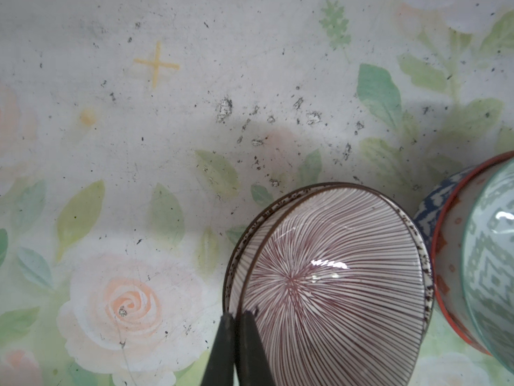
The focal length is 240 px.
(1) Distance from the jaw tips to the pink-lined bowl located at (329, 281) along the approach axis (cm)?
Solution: About 4.0 centimetres.
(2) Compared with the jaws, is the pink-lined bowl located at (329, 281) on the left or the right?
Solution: From what I can see, right.
